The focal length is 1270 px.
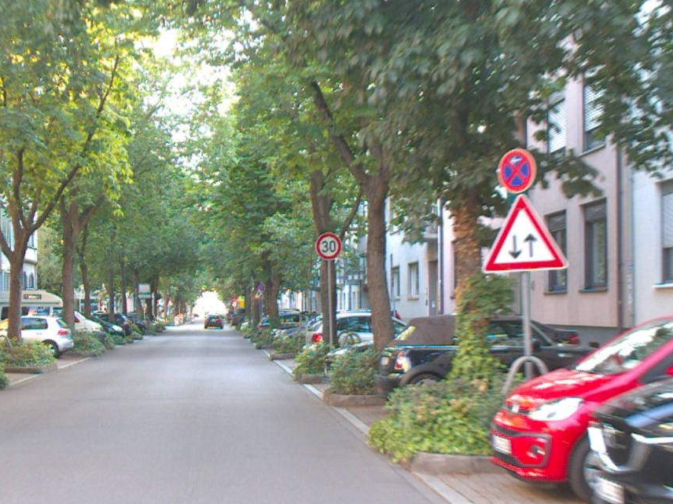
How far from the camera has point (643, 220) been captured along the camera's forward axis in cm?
2600

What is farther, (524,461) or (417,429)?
(417,429)

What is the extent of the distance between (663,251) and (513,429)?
15.3 m

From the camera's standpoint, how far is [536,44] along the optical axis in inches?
532

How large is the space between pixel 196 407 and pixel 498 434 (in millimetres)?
9943

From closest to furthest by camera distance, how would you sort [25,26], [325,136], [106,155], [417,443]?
[417,443], [25,26], [325,136], [106,155]

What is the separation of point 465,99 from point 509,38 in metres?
1.33

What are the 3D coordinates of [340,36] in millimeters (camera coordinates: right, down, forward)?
(26, -2142, 13370)

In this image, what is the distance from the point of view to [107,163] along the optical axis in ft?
123

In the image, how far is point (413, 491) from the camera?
10.8m

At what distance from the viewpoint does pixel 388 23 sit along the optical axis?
13.5 m

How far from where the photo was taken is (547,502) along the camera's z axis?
10.2 m

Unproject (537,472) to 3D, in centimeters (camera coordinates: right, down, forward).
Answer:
(159, 168, 1018)

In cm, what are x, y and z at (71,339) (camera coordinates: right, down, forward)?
(-965, 303, 4568)

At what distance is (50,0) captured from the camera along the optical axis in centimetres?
1567

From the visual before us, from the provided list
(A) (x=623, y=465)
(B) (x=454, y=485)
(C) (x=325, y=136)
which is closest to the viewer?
(A) (x=623, y=465)

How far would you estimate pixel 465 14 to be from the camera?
13.7 meters

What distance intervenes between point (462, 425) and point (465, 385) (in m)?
1.15

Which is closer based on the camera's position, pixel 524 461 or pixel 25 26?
pixel 524 461

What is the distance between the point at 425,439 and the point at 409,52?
368 cm

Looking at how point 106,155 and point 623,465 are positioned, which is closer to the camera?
point 623,465

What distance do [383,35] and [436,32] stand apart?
1015 mm

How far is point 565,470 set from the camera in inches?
395
